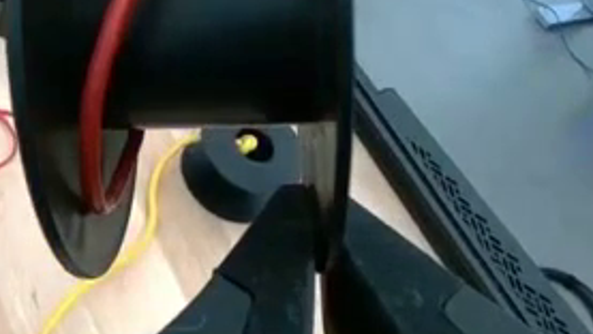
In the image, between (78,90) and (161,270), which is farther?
(161,270)

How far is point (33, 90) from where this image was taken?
8.4cm

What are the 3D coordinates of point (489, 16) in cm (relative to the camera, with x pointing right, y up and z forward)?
(64.1, 50.9, 233.1)

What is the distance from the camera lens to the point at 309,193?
0.343 feet

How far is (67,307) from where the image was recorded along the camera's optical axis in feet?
1.11

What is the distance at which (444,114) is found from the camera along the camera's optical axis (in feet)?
6.29

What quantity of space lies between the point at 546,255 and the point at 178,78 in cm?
182.4

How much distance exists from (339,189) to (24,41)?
0.139ft

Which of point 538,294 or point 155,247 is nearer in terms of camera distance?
point 155,247

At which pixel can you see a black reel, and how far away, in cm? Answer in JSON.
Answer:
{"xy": [208, 13], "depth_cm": 9.6}

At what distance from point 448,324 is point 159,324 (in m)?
0.31

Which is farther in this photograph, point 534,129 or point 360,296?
point 534,129

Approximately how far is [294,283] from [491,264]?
43.0 centimetres

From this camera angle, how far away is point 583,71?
7.893 feet

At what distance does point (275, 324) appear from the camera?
6.6 centimetres

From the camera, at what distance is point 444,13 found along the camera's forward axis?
2.21 metres

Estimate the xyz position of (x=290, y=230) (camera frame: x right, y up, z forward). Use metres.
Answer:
(-0.001, -0.008, 0.090)

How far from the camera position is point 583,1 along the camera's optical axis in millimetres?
2729

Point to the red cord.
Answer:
[110, 33]
